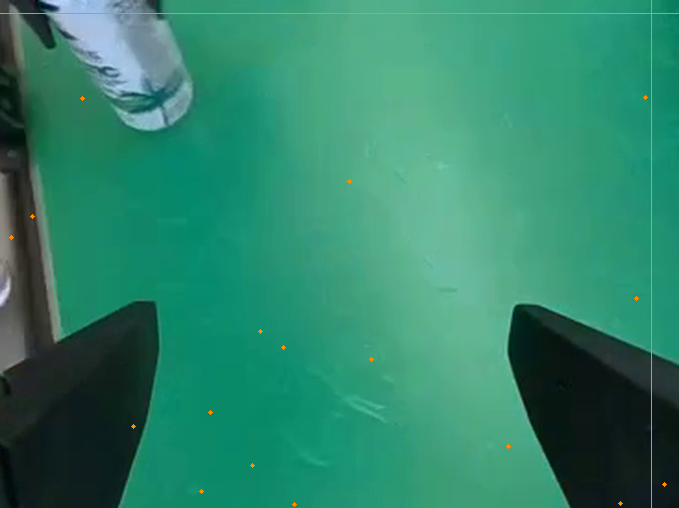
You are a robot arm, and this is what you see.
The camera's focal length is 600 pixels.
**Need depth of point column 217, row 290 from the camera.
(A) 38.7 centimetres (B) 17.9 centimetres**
A

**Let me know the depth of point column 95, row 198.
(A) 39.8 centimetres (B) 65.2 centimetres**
A

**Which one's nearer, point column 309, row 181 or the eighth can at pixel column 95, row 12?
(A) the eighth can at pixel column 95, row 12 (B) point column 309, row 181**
A

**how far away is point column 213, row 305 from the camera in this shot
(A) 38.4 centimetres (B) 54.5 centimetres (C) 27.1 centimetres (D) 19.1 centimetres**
A

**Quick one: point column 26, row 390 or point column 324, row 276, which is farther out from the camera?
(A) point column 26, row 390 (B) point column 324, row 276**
B

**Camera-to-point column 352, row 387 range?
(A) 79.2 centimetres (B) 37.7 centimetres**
B

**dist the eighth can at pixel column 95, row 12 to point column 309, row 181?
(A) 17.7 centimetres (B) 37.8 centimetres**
A

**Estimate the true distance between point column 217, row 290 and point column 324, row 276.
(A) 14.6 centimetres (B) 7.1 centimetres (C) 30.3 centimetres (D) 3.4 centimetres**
B

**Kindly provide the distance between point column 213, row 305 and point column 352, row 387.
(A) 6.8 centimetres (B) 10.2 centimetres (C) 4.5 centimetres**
B

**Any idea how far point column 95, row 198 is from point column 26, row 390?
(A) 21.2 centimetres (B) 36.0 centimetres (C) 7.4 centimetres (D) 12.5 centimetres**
B

